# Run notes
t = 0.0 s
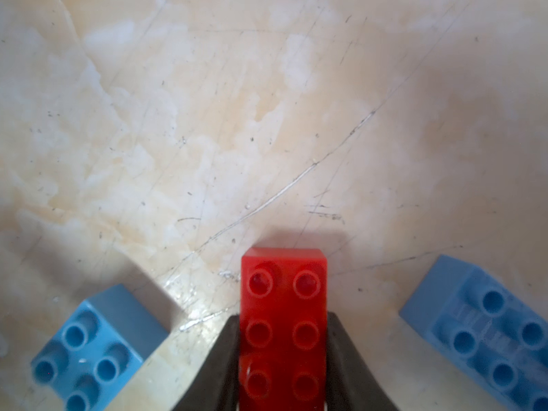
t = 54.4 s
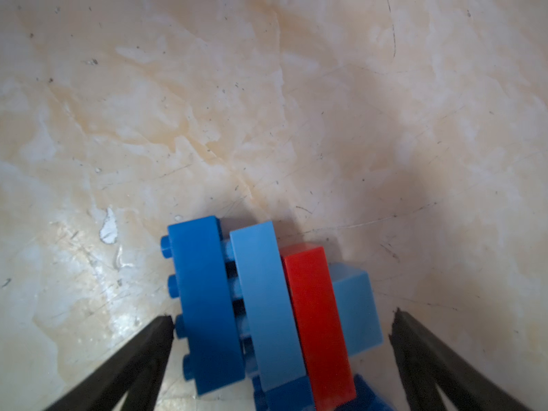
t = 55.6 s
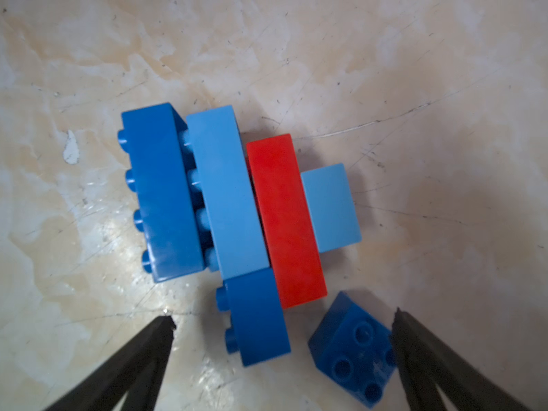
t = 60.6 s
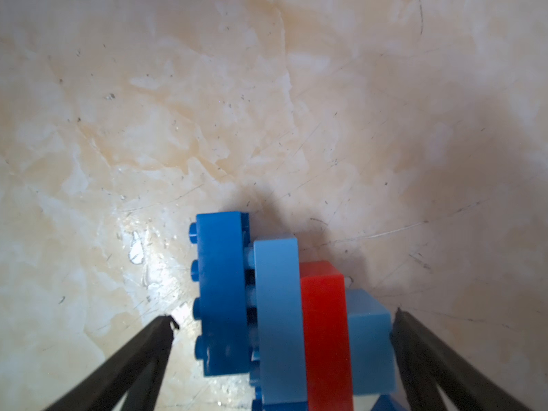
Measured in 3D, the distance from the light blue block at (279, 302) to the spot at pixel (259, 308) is 0.4 inches.
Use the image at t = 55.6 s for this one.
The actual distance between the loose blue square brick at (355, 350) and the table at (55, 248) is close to 5.9 inches.
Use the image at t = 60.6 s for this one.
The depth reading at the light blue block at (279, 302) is 3.9 inches.
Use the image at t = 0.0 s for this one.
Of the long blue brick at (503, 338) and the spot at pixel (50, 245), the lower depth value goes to the long blue brick at (503, 338).
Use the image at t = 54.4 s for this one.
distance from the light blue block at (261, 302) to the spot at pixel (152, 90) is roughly 4.8 inches
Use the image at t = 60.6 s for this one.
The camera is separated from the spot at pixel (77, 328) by 5.1 inches.
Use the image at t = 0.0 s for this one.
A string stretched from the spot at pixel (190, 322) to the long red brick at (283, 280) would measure 2.1 inches.
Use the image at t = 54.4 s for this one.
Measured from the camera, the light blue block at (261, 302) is 3.9 inches away.
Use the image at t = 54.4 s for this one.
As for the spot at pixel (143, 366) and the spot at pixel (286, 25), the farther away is the spot at pixel (286, 25).
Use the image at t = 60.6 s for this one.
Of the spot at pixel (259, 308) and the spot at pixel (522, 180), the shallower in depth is the spot at pixel (259, 308).
